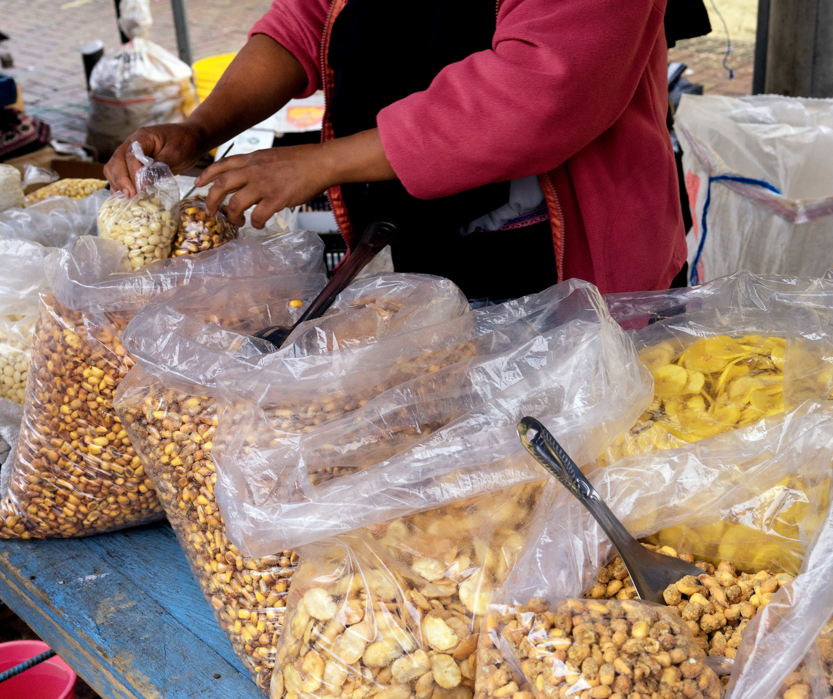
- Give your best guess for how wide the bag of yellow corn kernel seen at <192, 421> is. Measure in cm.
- Roughly 32.5 cm.
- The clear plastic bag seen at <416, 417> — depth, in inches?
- About 38.8 in from the camera.
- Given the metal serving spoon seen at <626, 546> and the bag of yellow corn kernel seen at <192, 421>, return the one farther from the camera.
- The bag of yellow corn kernel, it's more distant.
